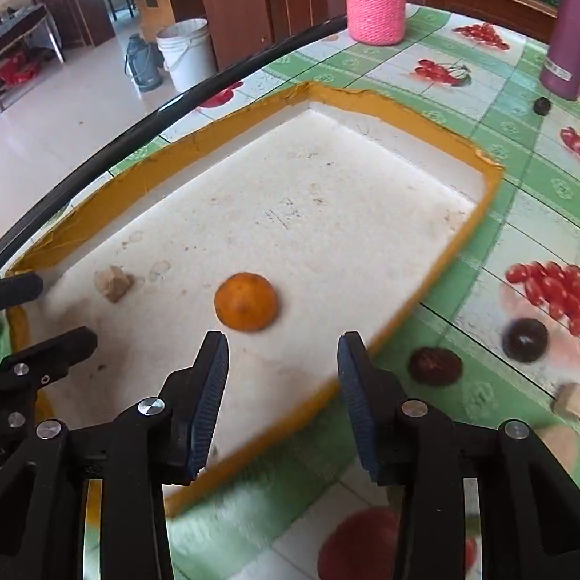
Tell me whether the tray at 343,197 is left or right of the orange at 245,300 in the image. right
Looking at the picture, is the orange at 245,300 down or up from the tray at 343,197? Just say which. down
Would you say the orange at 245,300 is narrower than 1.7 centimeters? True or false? false
